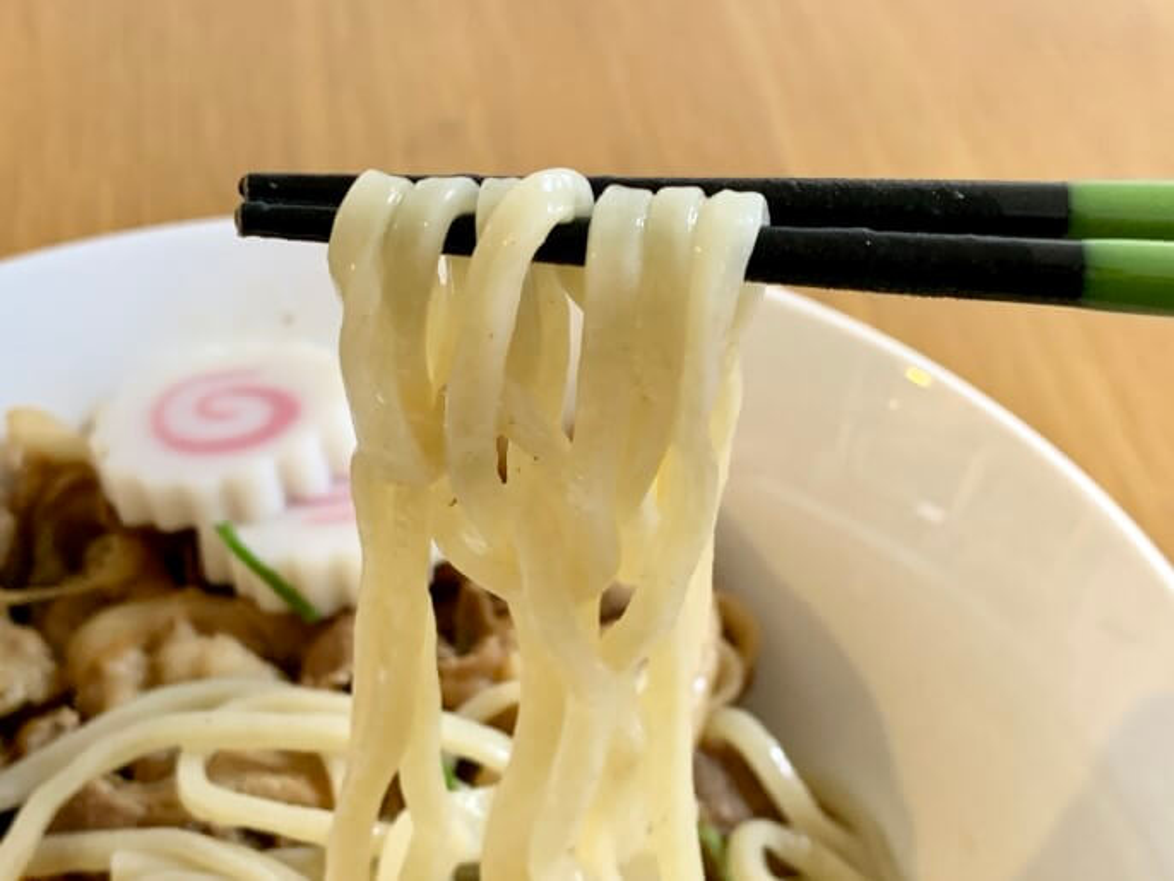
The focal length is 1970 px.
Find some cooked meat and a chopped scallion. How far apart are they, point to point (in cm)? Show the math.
Cooked meat: pixel (177, 644), depth ≈ 28.8 cm
Chopped scallion: pixel (267, 573), depth ≈ 29.2 cm
Offset across the image ≈ 1.6 cm
Depth offset = 29.2 − 28.8 = 0.4 cm
Straight-line distance = √(offset across the image² + depth offset²) = √(1.6² + 0.4²) = 1.6 cm
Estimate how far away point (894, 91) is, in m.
0.407
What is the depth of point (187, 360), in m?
0.325
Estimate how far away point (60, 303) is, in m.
0.324
